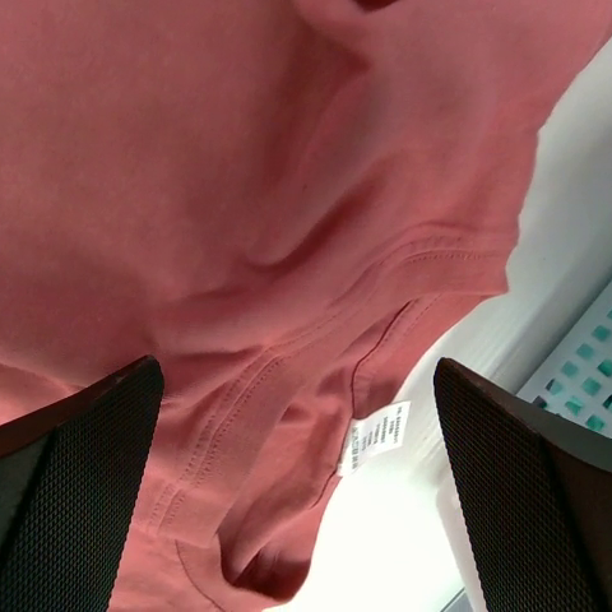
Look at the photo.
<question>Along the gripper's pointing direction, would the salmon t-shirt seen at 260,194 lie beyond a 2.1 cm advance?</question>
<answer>yes</answer>
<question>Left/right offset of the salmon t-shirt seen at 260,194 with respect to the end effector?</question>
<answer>1 cm to the left</answer>
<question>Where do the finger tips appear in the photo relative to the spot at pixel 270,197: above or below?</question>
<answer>below</answer>
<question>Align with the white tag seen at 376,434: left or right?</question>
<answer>right</answer>
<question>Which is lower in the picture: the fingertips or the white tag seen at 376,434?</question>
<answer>the white tag seen at 376,434</answer>
